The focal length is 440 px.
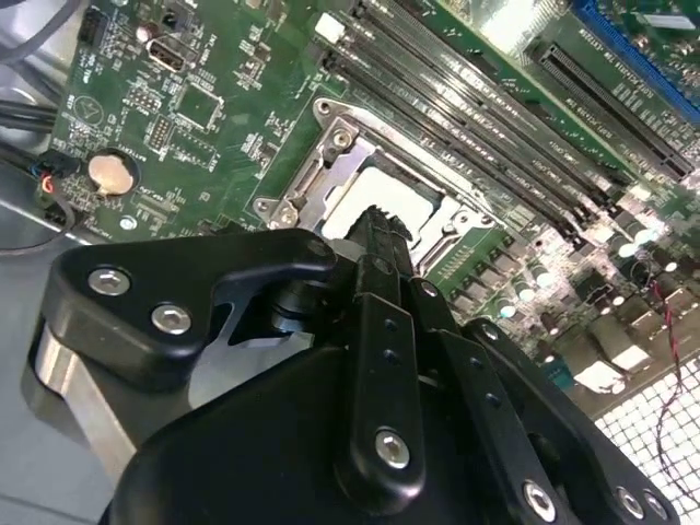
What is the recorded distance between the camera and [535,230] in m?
0.215

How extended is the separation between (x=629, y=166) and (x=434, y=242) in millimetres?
86

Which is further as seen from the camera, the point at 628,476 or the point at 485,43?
the point at 485,43

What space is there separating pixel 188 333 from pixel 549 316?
0.721 feet

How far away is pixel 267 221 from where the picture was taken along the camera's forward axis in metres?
0.213

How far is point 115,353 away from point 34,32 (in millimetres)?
189

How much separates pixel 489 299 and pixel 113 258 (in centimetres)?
20.3

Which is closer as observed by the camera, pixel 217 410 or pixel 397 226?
pixel 217 410

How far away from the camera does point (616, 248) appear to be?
0.699ft

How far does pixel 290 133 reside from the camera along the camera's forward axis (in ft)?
0.626

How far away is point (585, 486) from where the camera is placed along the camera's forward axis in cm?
8.2

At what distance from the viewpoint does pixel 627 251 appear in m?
0.210

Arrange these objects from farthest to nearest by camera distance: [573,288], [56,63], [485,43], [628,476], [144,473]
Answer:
[573,288] → [56,63] → [485,43] → [628,476] → [144,473]

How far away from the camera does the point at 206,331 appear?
2.84 inches

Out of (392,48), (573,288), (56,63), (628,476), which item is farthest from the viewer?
(573,288)

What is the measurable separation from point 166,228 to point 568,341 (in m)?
0.228

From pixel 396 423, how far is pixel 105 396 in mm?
44

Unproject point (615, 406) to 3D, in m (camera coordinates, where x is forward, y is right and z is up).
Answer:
(0.232, 0.144, -0.079)

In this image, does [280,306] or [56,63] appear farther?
[56,63]

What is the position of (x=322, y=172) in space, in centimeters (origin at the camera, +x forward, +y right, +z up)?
(19.4, -1.1, 3.9)

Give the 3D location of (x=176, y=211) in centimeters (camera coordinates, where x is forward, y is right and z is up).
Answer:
(21.3, -8.4, 2.4)

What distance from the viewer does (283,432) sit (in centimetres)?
6.5

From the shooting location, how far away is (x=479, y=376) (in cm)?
8.8
